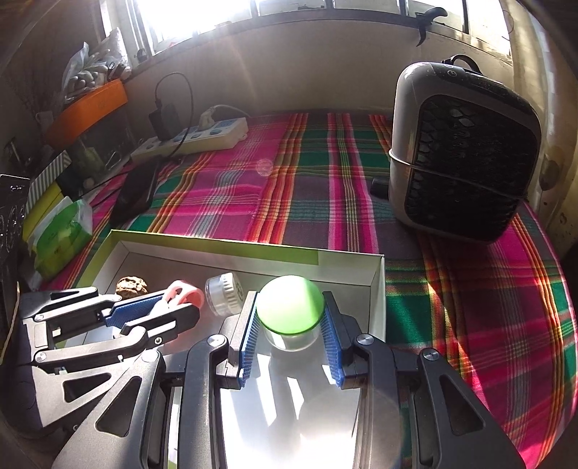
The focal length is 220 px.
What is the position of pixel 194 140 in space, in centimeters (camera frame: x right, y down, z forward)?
(-15.0, -16.4, 31.0)

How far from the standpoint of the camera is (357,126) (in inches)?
12.34

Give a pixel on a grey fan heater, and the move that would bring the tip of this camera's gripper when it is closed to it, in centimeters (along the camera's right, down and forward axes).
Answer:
(465, 152), offset (11.0, -9.3, -3.2)

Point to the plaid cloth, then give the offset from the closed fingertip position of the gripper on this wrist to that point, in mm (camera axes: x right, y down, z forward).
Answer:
(325, 187), offset (37, -91, 86)

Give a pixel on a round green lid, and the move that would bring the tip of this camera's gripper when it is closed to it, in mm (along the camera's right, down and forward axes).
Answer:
[290,304], offset (0, -6, -25)

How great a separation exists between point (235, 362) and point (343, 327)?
1.79 inches

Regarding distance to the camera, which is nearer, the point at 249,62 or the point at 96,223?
the point at 96,223

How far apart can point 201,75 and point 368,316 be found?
0.515m

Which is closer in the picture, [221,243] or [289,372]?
[289,372]

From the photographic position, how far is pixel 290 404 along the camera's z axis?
10.0 cm

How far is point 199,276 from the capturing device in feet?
0.542

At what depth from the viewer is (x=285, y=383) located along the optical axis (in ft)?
0.358

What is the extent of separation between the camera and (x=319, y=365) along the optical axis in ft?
0.372

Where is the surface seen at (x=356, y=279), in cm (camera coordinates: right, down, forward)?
(4.4, 2.4, 13.6)

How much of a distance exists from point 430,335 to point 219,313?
135 millimetres

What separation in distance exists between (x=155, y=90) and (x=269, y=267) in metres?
0.534

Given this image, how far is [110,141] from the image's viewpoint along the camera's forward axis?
0.381 meters

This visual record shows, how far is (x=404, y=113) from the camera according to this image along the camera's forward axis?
107mm

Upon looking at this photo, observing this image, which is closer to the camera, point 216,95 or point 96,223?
point 96,223

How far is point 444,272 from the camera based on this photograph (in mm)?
137
